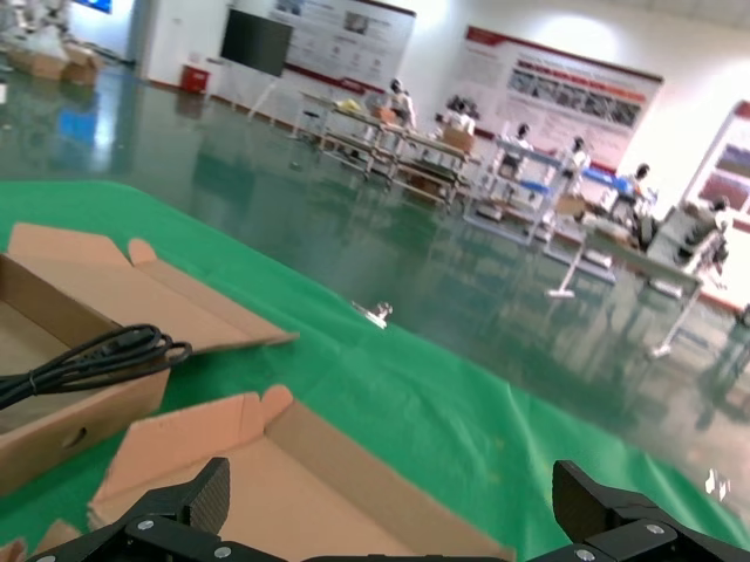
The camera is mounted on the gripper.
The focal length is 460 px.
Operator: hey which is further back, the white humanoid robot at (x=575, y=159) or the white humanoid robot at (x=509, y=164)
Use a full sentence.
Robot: In this photo, of the white humanoid robot at (x=575, y=159) and the white humanoid robot at (x=509, y=164), the more distant one is the white humanoid robot at (x=509, y=164).
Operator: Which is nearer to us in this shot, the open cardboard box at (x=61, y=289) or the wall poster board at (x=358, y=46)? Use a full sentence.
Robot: Between the wall poster board at (x=358, y=46) and the open cardboard box at (x=61, y=289), the nearer to the camera turns out to be the open cardboard box.
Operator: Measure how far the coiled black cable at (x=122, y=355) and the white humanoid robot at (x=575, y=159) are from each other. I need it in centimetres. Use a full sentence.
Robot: The actual distance between the coiled black cable at (x=122, y=355) and the white humanoid robot at (x=575, y=159) is close to 430.8 cm.
